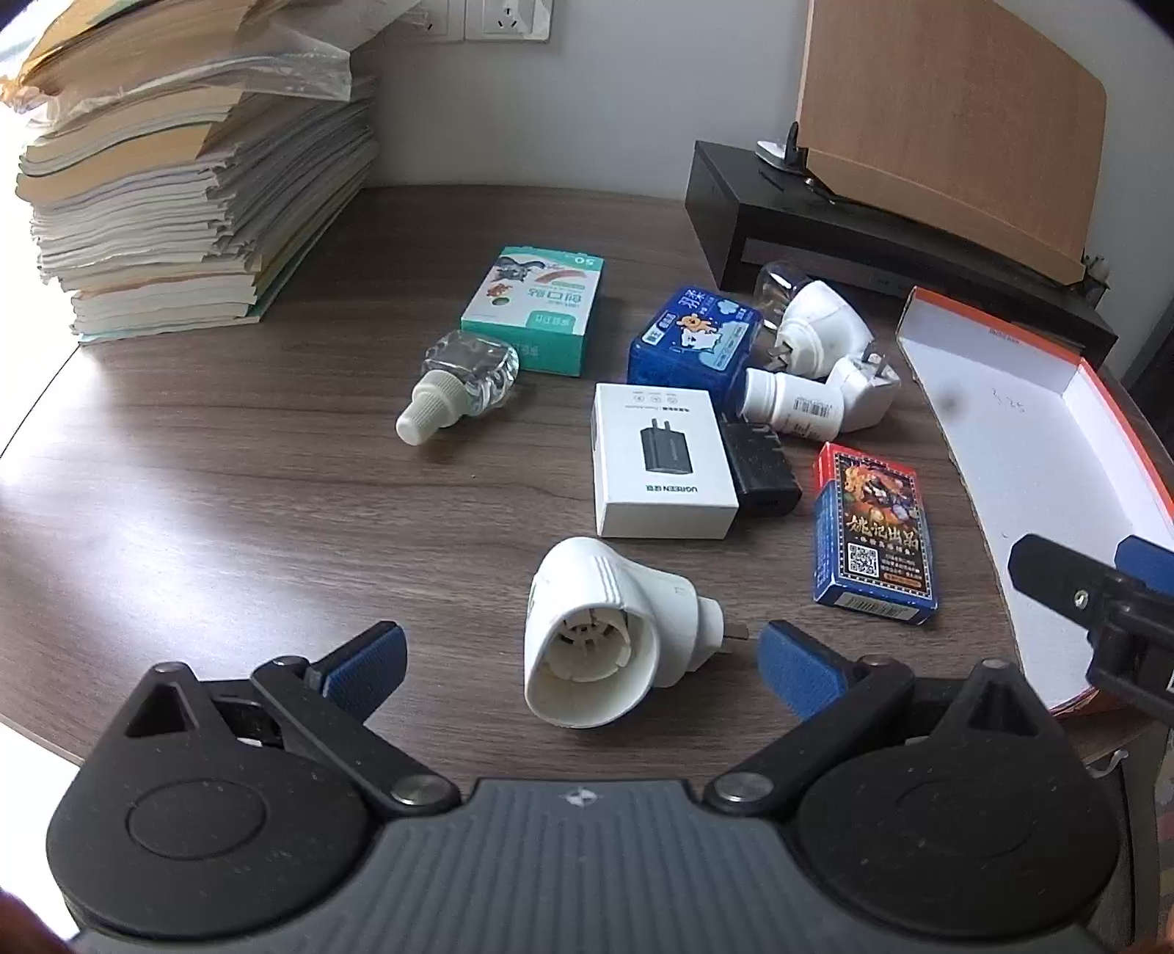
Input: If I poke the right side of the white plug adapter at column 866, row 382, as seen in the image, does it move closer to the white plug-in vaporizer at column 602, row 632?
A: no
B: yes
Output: B
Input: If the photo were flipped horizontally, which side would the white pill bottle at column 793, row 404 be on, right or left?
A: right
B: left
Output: B
